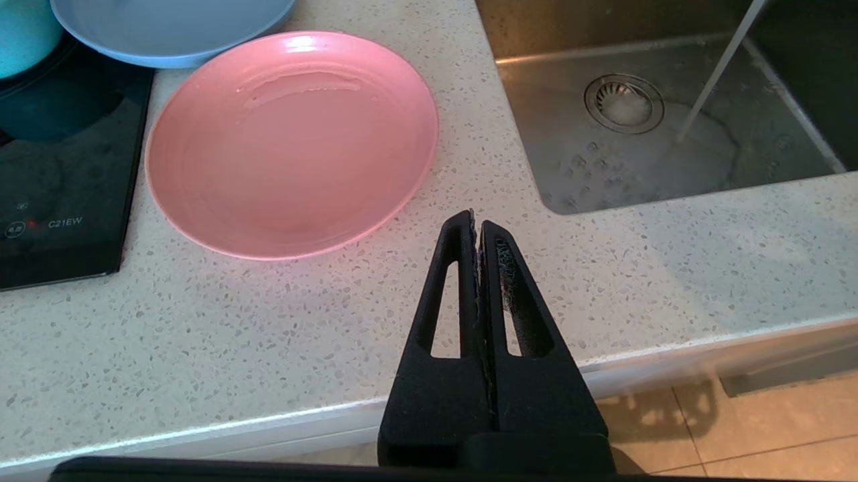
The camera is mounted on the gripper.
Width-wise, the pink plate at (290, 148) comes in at 20.3 cm.
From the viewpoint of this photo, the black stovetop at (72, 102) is 35.1 cm away.
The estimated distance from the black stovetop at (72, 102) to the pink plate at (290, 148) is 18.8 cm.
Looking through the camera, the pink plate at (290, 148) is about 33.8 cm away.
